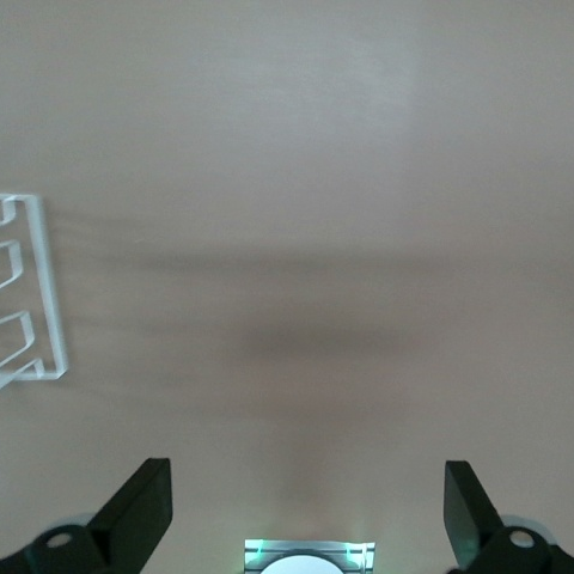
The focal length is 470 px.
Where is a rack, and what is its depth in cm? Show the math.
Position in the image: (7, 329)
Opposite edges: (10, 194), (10, 382)
Span in the image = 382 - 194 = 188 px
Real span: about 23.4 cm
Distance = focal length * real span / span in the image = 470 * 23.4 / 188 = 58.5 cm
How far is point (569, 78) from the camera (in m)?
0.518
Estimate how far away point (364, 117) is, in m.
0.524
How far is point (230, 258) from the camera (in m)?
0.566
